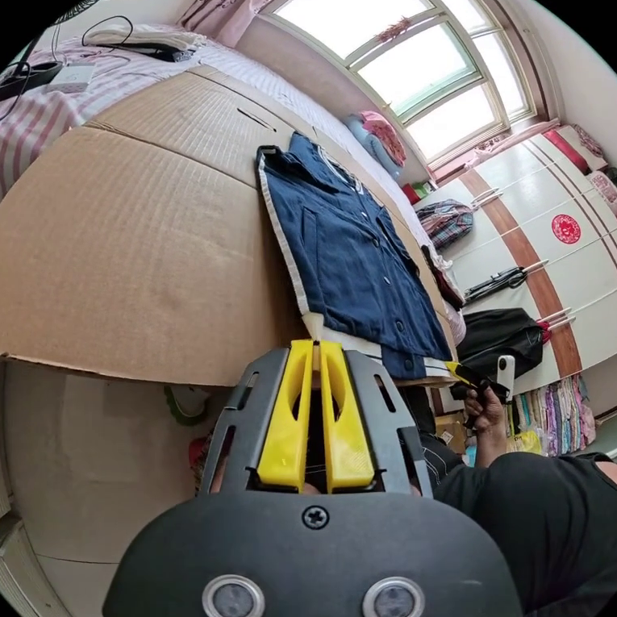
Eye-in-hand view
1. Can you tell how far point (x=210, y=531) is from the camera? I need it in centimetres.
approximately 3.5 cm
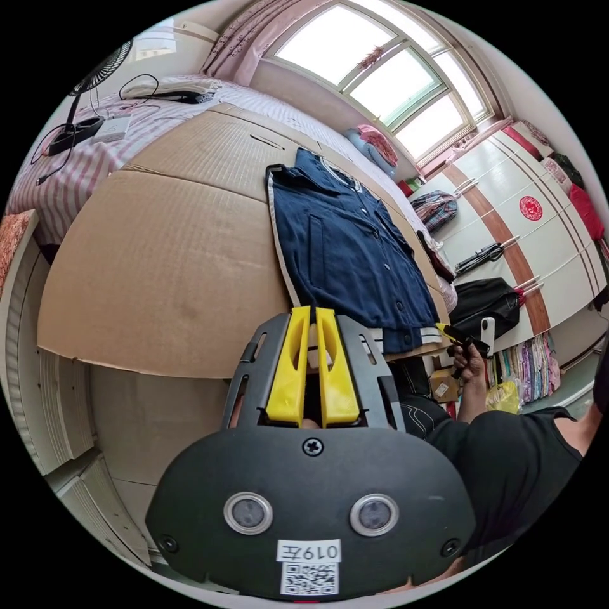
2. Can you tell how far point (x=405, y=195) is from the camera? I need it in centimetres.
approximately 274.9 cm
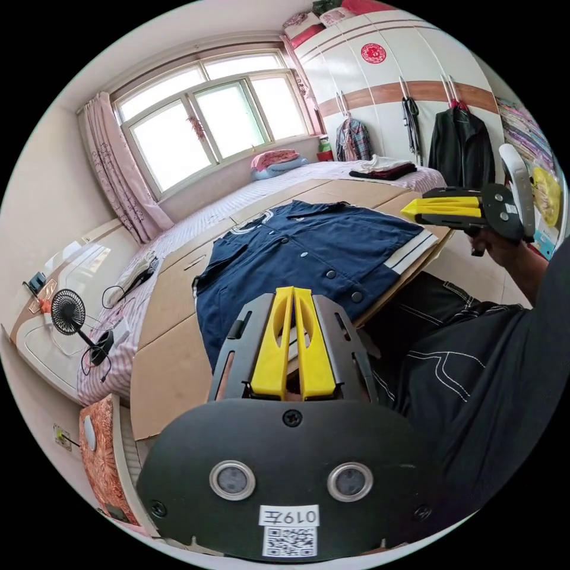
3. Can you tell how far point (x=288, y=168) is from the camera? I need it in centimetres.
approximately 225.2 cm
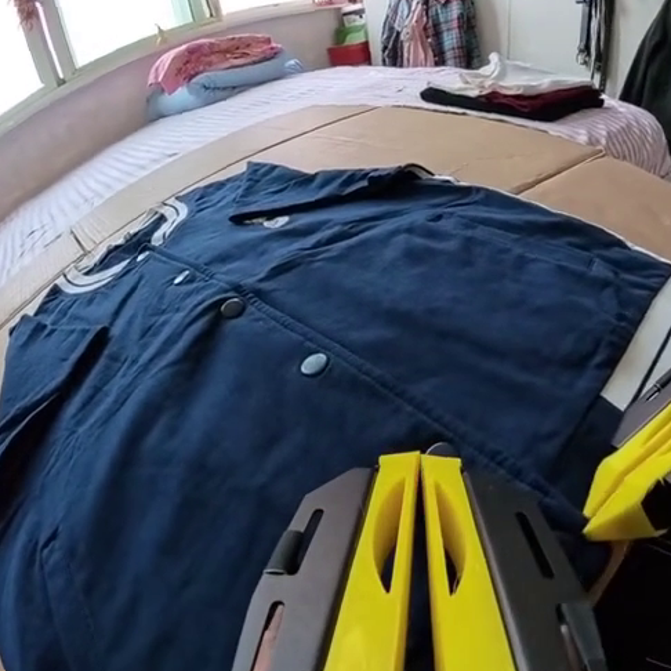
4. Can you tell how far point (x=203, y=206) is from the camera? I need it in centimetres.
approximately 68.7 cm
